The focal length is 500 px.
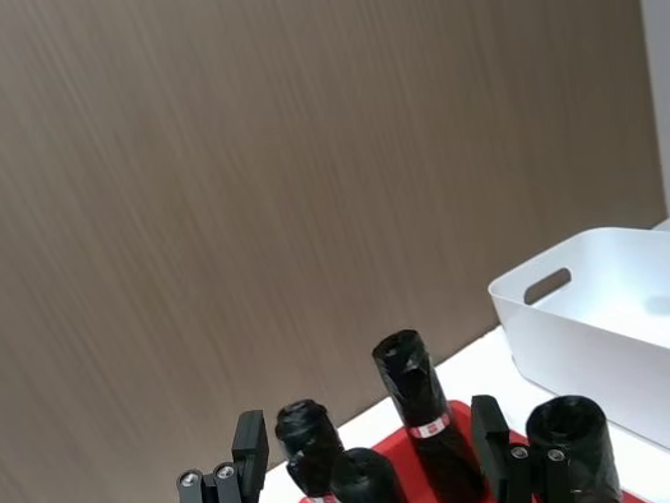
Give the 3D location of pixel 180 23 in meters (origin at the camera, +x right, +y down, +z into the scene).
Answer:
(-0.146, -0.216, 0.480)

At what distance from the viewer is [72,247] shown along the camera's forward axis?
1.522 feet

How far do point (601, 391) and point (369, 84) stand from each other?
0.40 meters

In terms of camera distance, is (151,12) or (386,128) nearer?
(151,12)

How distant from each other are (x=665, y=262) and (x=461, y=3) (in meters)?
0.39

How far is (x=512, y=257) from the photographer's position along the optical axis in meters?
0.70

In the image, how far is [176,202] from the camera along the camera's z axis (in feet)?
1.63

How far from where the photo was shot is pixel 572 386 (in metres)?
0.49

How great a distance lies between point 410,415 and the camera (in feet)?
1.32

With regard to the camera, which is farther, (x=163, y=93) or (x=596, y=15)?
(x=596, y=15)

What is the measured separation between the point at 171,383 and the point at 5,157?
10.14 inches

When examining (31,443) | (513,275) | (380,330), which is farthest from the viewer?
(380,330)

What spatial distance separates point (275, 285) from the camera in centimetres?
55.3

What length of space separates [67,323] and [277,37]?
34.8 cm

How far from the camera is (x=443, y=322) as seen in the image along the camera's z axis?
662 mm

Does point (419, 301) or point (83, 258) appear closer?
point (83, 258)

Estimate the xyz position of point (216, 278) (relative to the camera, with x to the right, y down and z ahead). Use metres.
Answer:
(-0.122, 0.028, 0.524)

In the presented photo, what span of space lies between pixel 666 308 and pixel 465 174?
28.5 cm

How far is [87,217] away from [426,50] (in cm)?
41.9

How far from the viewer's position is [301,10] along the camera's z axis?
52.8 centimetres

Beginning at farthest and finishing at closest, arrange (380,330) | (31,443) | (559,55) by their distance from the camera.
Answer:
(559,55)
(380,330)
(31,443)

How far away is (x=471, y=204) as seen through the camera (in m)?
0.66

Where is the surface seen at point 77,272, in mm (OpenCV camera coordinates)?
(-238, 19, 468)
